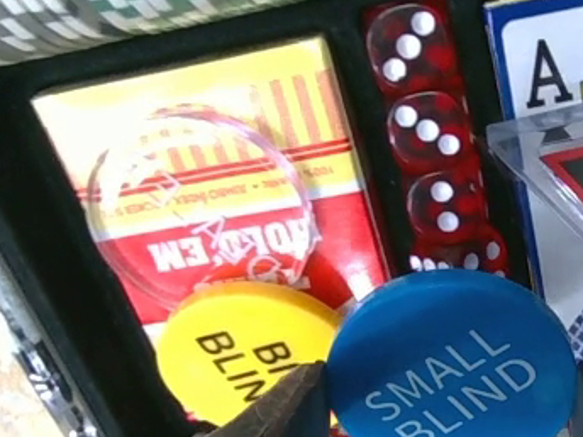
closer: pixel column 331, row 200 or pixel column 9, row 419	pixel column 331, row 200
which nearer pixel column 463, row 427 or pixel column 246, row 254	pixel column 463, row 427
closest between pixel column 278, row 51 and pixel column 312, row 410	pixel column 312, row 410
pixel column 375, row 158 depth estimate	168 millimetres
